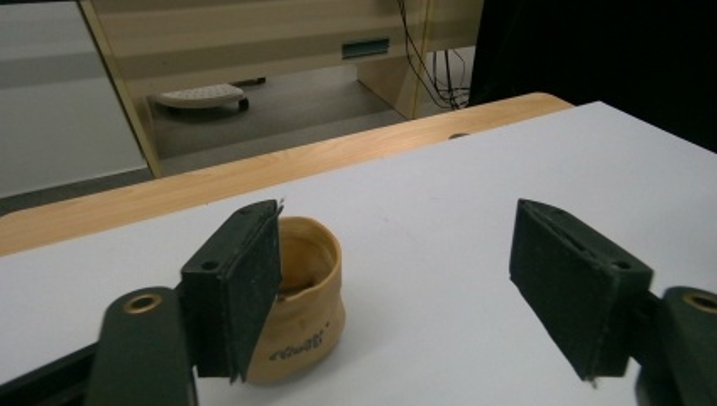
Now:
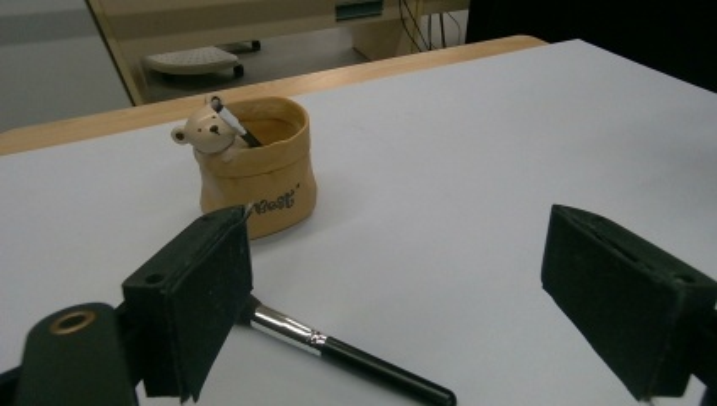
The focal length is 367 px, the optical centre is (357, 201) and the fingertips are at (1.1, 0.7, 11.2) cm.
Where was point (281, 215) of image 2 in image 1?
[307, 355]
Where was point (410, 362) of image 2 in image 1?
out of view
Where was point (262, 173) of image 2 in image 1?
[292, 323]
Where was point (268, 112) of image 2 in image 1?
[292, 232]
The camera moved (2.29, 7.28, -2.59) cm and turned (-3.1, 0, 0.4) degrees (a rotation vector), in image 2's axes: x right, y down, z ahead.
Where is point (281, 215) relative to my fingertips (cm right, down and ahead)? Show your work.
Same point in image 1: (307, 355)
Lens distortion: small
Without the rotation = (307, 355) rotated by (3.1, 0, -0.4) degrees = (309, 332)
Shift in y = 332 - 215 = 117 px
Pixels from centre = 332 - 201 = 131 px
Depth = (focal length × move down - pixels from centre × move ahead) / shift = (367 × 7.28 - 131 × (-2.59)) / 117 = (2671.76 - (-339.29)) / 117 = 3011.05 / 117 = 25.7 cm
Right of the camera = (x - centre x) × depth / focal length = (281 - 357) × 25.7 / 367 = -5.3 cm
Down from the camera = (y - centre y) × depth / focal length = (215 - 201) × 25.7 / 367 = 1.0 cm
Offset = (right, down, depth) - fingertips = (-5.3, 1.0, 25.7) - (1.1, 0.7, 11.2) = (-6.4, 0.3, 14.5) cm
Would closing now pinch that exact spot? no
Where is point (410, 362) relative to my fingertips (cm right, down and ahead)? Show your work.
Same point in image 1: out of view, so can't triangulate
Estimated depth ≈ 20.1 cm
Right of the camera = (x - centre x) × depth / focal length = (410 - 357) × 20.1 / 367 = 2.9 cm
Down from the camera = (y - centre y) × depth / focal length = (362 - 201) × 20.1 / 367 = 8.8 cm
Offset = (right, down, depth) - fingertips = (2.9, 8.8, 20.1) - (1.1, 0.7, 11.2) = (1.8, 8.1, 8.9) cm
Would closing now pinch that exact spot? no
